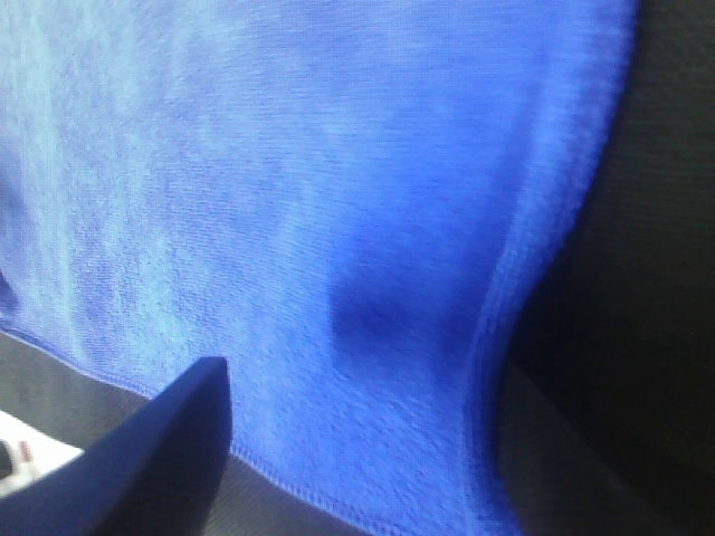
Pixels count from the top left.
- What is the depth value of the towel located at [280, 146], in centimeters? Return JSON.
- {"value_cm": 12.8}
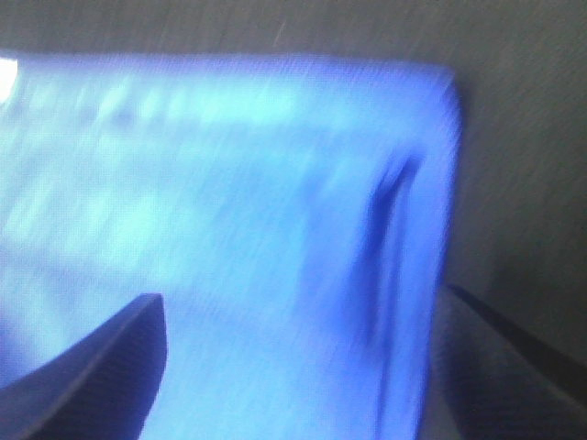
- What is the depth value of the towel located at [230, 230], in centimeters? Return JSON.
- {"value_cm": 18.4}
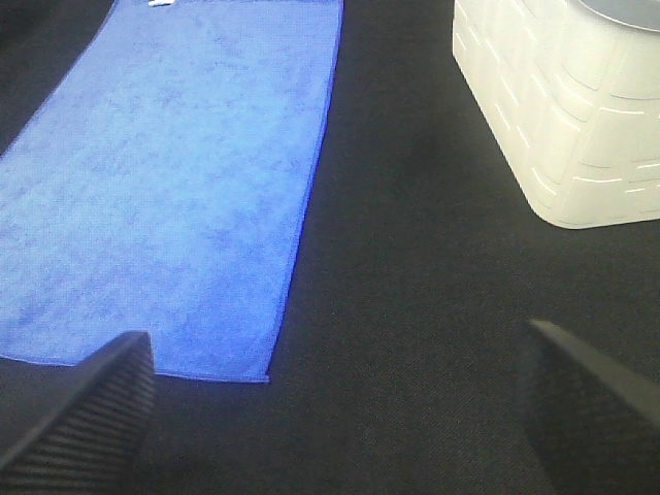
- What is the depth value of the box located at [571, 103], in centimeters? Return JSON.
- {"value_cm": 33.1}
